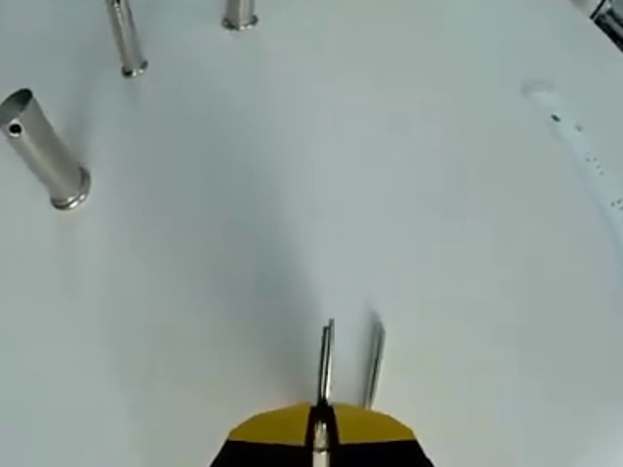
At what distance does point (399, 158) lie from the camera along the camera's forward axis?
0.185 meters

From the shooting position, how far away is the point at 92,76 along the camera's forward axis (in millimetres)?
187

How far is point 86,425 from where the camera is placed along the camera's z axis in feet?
0.349

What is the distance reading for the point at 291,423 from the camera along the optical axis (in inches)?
3.67

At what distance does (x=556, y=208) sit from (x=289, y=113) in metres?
0.183

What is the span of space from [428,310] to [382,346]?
0.028m

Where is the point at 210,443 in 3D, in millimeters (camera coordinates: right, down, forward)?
(-39, 81, 114)

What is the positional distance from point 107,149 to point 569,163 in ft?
1.050

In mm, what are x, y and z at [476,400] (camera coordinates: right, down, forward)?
(76, 76, 134)

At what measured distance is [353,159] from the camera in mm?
180

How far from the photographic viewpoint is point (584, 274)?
0.573ft

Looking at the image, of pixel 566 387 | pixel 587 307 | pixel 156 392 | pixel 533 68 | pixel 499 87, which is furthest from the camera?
pixel 533 68

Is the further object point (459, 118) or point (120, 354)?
point (459, 118)

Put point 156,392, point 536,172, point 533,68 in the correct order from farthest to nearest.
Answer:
point 533,68 > point 536,172 > point 156,392

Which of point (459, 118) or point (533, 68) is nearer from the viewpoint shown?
point (459, 118)

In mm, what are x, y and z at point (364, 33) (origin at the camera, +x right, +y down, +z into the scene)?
(42, -156, 238)

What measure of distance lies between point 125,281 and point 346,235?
10.2 cm

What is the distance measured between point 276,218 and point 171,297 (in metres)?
0.059

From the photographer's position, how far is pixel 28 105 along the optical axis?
3.64 inches

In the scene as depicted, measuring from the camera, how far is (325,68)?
0.210 m

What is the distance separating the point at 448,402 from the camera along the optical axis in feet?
0.436

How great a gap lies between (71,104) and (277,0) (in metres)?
0.184

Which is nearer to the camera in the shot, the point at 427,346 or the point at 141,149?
the point at 427,346
